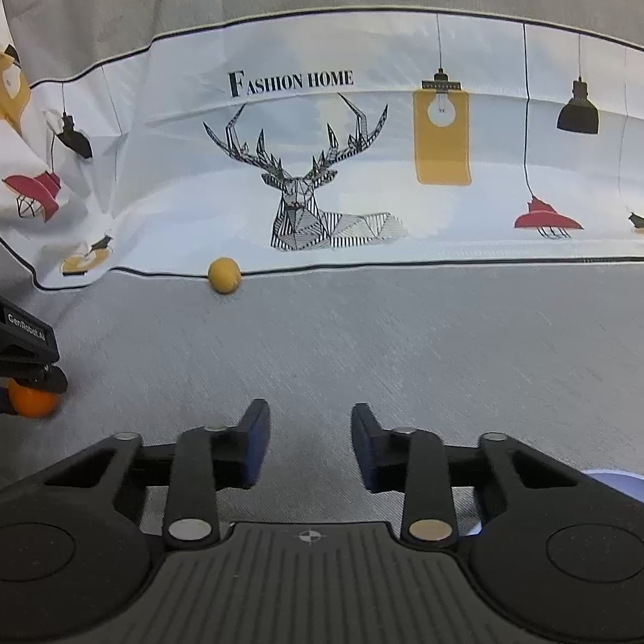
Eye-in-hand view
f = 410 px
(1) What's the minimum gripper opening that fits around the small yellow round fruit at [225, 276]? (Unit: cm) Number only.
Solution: 2.6
